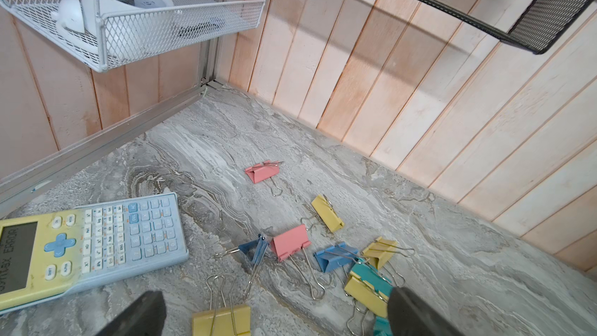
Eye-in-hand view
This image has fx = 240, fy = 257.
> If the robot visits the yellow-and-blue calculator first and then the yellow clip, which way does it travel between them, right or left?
right
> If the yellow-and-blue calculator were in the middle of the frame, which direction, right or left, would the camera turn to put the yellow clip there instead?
right
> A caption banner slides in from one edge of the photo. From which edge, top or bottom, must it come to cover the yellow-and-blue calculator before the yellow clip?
top
